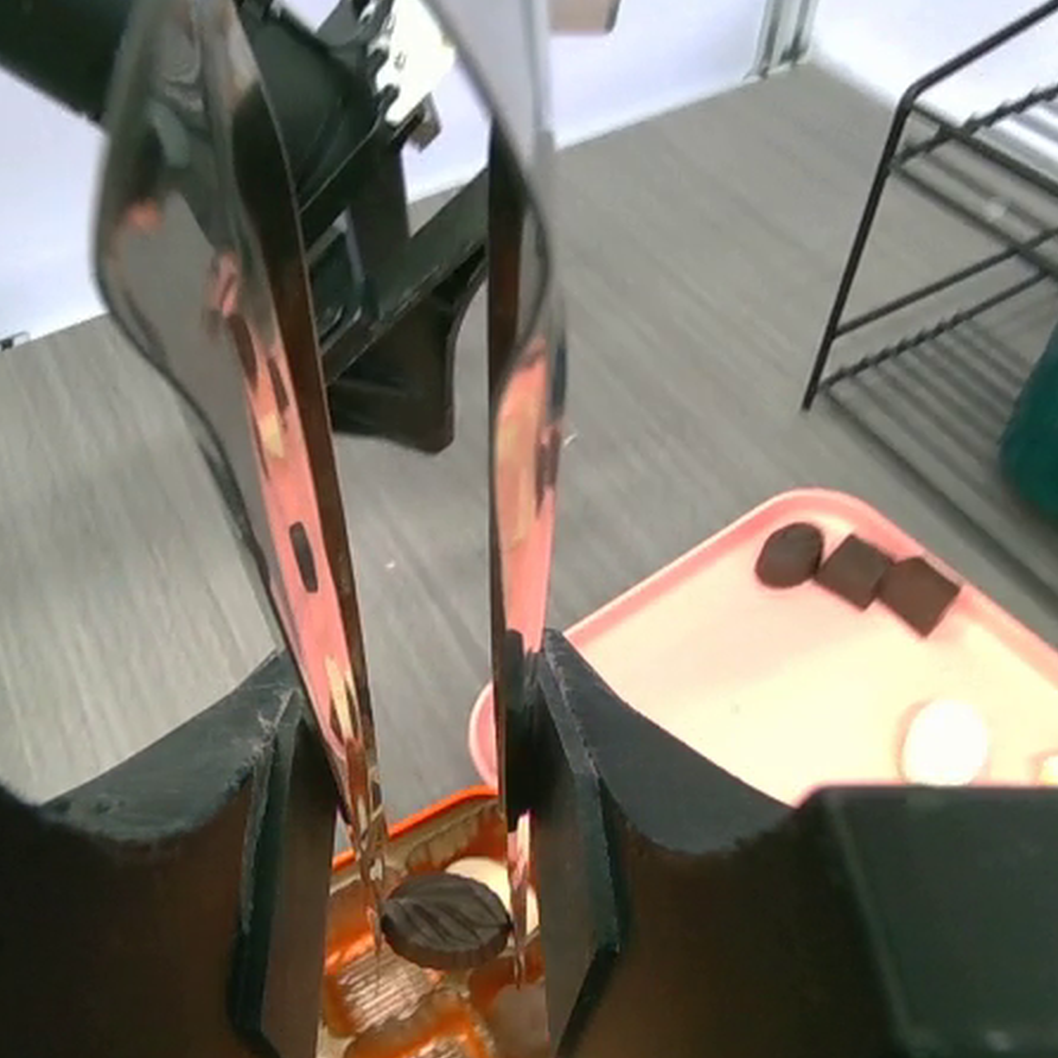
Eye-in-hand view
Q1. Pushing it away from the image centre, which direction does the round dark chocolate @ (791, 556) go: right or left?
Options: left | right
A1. right

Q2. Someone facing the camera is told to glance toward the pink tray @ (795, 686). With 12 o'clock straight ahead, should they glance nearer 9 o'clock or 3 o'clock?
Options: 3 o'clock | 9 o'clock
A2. 9 o'clock

